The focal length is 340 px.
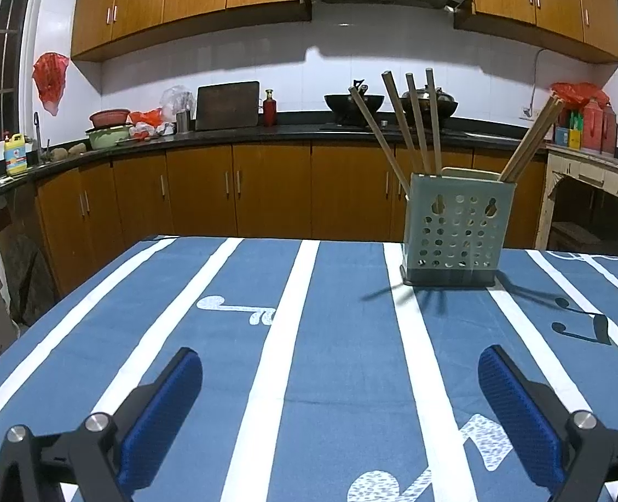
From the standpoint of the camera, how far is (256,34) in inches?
71.64

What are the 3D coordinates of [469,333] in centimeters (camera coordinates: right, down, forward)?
(16.6, 8.6, 31.5)

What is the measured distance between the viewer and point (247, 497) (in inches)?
6.51

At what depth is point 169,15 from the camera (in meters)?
1.485

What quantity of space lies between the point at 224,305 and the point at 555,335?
1.259 feet

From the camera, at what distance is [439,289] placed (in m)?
0.405

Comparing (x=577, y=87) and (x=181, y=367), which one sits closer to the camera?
(x=181, y=367)

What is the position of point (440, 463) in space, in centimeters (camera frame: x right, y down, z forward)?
(8.5, 14.3, 18.0)

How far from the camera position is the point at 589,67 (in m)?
1.494

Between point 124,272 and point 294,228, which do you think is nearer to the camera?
point 124,272

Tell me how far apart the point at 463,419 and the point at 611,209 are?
6.033 ft

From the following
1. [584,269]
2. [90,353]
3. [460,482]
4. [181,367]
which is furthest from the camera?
[584,269]

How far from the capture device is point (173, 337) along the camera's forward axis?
32.1 centimetres

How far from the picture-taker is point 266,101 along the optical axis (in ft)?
6.289

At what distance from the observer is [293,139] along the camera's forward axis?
1.493 metres

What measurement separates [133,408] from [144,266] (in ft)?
1.500

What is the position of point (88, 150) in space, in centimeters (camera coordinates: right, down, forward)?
(-158.7, -71.5, 194.9)

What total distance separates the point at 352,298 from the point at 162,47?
239.7 centimetres

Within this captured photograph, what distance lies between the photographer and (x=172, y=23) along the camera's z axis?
1.533 metres

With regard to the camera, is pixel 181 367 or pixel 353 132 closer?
pixel 181 367

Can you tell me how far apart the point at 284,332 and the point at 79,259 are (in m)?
1.604

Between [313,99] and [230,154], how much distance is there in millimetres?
724

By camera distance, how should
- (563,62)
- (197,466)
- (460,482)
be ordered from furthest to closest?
(563,62) → (197,466) → (460,482)
